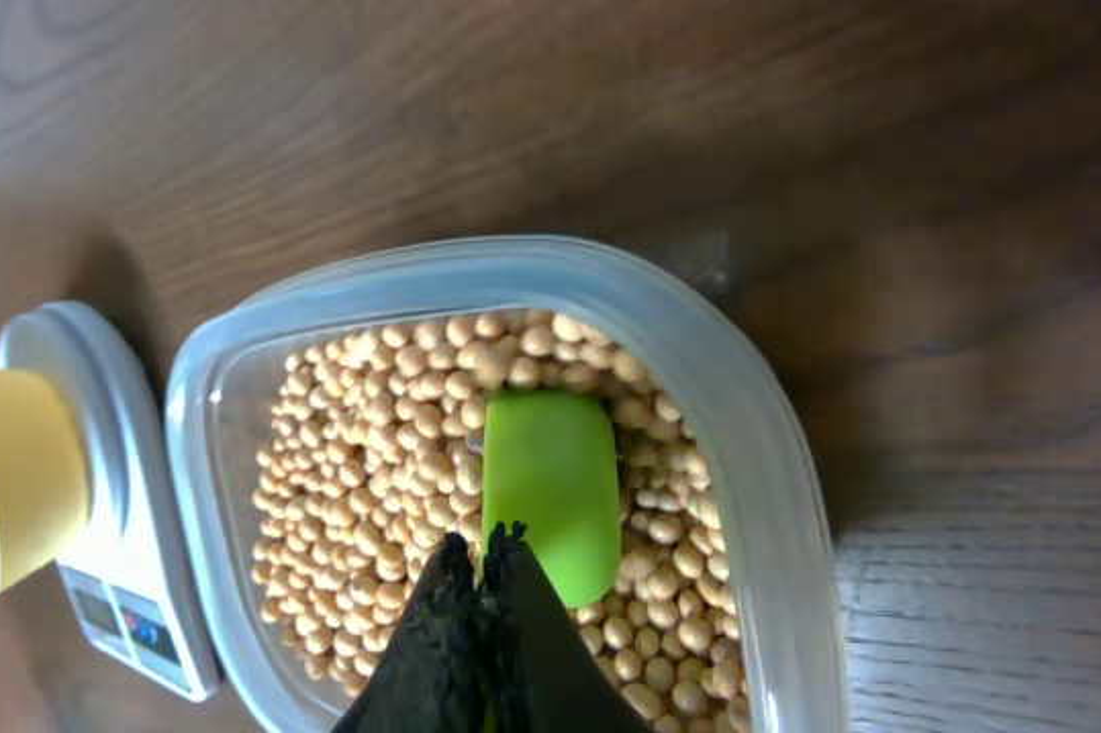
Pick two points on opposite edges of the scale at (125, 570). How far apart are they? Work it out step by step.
True size: about 22.2 cm
Opposite edges: (49, 303), (170, 689)
Size in the image = sqrt((170 - 49)^2 + (689 - 303)^2) = 405 px
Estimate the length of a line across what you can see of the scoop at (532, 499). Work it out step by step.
True size: about 2.4 cm
Opposite edges: (485, 499), (617, 499)
Size in the image = 617 - 485 = 132 px
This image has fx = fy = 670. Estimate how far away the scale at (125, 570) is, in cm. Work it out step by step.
Depth = focal length * true size / size in the image = 670 * 22.2 / 405 = 36.7 cm
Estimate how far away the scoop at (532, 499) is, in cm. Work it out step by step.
Depth = focal length * true size / size in the image = 670 * 2.4 / 132 = 12.2 cm
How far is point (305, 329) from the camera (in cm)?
14.9
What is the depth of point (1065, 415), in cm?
11.8
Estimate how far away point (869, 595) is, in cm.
14.4
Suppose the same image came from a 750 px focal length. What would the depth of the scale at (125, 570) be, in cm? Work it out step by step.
Depth = focal length * true size / size in the image = 750 * 22.2 / 405 = 41.1 cm
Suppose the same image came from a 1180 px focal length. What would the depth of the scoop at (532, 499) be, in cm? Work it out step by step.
Depth = focal length * true size / size in the image = 1180 * 2.4 / 132 = 21.5 cm
